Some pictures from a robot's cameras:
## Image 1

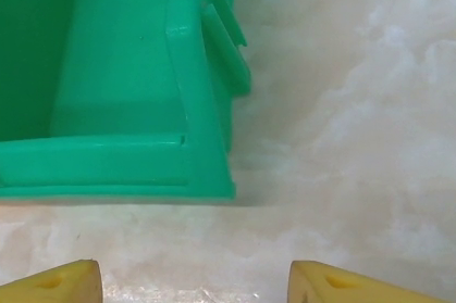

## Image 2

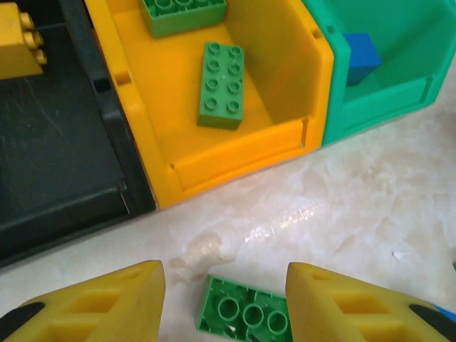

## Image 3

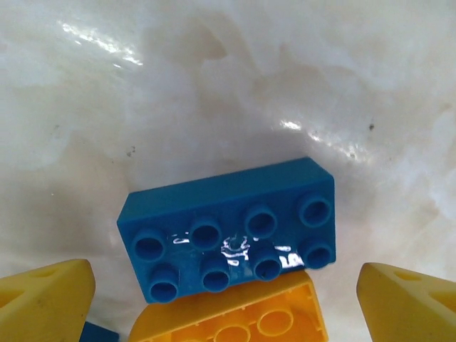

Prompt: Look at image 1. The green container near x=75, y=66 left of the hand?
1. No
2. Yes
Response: 2

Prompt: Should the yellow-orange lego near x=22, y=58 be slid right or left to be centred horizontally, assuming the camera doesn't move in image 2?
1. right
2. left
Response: 1

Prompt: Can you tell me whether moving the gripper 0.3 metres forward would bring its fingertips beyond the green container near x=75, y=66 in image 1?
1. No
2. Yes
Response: 2

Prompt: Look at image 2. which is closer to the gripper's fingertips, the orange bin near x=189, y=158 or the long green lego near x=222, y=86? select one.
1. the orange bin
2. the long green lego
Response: 1

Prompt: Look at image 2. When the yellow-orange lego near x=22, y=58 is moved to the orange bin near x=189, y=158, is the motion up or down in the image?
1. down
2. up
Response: 1

